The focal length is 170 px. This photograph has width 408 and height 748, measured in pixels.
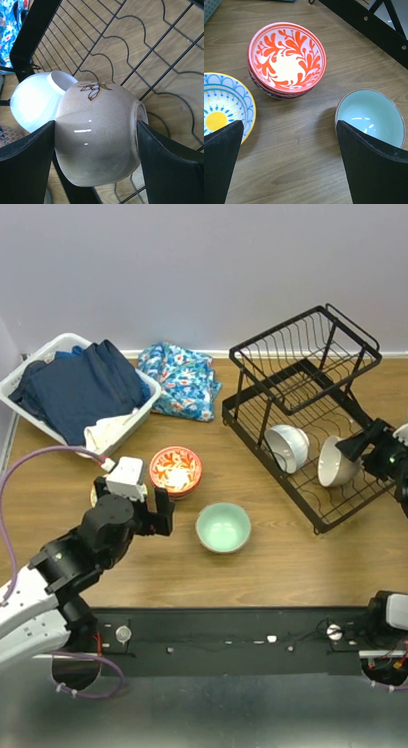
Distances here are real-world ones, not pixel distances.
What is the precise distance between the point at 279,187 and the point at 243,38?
292 mm

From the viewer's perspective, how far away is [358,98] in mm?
292

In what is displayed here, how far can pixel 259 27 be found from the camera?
352 millimetres

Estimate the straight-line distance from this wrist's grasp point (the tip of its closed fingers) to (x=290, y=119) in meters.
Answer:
0.157

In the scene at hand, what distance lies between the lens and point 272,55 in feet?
0.908

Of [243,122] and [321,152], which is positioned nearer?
[243,122]

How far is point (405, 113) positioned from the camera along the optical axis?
36.1 cm

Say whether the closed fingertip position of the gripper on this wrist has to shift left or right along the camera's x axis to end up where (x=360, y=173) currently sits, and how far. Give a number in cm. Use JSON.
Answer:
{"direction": "right", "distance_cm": 4.7}

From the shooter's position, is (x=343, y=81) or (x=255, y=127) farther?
(x=343, y=81)

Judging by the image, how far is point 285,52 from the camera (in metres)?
0.285

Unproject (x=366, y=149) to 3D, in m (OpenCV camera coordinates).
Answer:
(0.032, 0.025, 0.089)

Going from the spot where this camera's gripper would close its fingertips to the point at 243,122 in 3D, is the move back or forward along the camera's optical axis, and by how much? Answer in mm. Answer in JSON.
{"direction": "forward", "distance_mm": 100}

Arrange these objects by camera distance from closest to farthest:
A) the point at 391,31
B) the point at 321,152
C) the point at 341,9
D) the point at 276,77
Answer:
1. the point at 276,77
2. the point at 321,152
3. the point at 391,31
4. the point at 341,9

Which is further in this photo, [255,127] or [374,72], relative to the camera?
[374,72]

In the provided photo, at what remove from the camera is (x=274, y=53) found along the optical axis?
279 millimetres

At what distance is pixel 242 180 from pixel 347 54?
327 millimetres

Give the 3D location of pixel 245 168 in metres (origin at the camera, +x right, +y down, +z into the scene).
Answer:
(-0.098, 0.108, 0.263)

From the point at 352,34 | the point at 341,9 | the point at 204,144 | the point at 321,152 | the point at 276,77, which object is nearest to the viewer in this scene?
the point at 204,144

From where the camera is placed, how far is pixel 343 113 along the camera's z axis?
293mm

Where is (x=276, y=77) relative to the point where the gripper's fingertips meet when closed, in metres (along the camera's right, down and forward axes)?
(-0.034, -0.061, 0.124)

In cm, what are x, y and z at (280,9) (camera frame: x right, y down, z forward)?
(-5.8, -21.3, 37.9)

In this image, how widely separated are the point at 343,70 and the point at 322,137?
15.3 centimetres

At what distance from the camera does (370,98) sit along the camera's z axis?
0.295 m

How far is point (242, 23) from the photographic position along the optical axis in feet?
1.135

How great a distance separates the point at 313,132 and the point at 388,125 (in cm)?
13.1

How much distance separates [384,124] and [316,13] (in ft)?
0.951

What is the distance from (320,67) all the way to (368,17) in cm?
17.2
